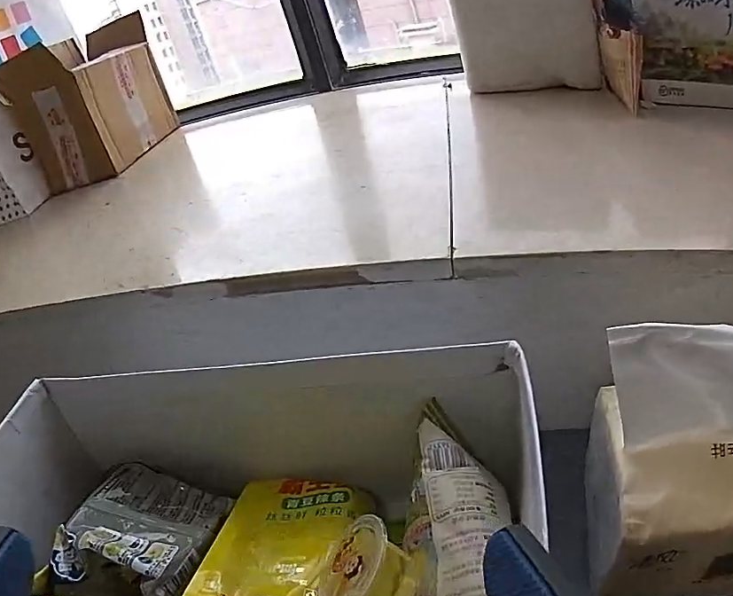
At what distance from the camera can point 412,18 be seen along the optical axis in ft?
2.463

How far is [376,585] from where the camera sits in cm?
20.5

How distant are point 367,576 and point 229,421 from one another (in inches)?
4.96

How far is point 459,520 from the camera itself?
0.712 feet

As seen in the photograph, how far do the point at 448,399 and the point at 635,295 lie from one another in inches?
5.17

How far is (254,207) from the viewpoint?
1.401 ft

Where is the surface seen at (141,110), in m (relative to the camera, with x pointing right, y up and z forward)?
(-0.313, 0.285, 0.718)

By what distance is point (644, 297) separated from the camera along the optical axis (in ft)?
0.948

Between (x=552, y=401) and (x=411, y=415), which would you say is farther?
(x=552, y=401)

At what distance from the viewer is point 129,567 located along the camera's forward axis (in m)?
0.229

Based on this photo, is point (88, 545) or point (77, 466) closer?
point (88, 545)

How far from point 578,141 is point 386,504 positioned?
33.3 cm

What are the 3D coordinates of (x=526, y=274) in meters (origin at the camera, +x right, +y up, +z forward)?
(0.091, 0.015, 0.298)

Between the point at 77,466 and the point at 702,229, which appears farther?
the point at 77,466

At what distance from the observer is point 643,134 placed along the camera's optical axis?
1.408 feet

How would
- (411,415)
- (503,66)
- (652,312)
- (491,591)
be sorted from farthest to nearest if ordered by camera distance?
(503,66) > (652,312) > (411,415) > (491,591)

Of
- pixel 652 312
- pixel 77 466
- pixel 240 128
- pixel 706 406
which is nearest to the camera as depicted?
pixel 706 406

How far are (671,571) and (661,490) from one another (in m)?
0.044

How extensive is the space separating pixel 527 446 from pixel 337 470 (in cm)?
12.5

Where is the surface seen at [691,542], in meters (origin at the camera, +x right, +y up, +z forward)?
(0.151, -0.097, 0.193)

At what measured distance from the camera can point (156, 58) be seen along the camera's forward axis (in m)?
0.809

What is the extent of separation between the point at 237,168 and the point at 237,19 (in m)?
0.400

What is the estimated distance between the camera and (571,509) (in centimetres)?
29.6
